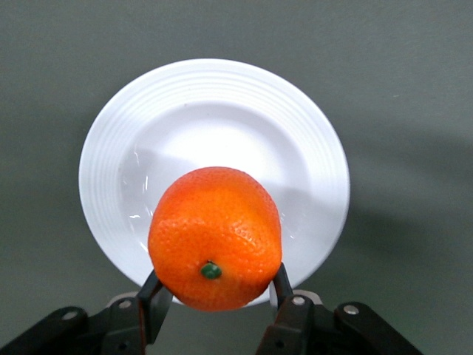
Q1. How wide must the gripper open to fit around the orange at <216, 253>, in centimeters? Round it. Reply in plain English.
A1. The width of the orange at <216, 253> is 6 centimeters.

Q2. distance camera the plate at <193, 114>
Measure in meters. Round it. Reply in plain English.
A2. The plate at <193, 114> is at a depth of 0.23 meters.

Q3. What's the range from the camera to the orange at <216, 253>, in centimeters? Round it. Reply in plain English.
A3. Along the camera's viewing axis, the orange at <216, 253> is 12 centimeters out.

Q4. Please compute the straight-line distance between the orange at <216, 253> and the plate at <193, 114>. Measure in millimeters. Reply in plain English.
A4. From the orange at <216, 253> to the plate at <193, 114> it is 135 millimeters.

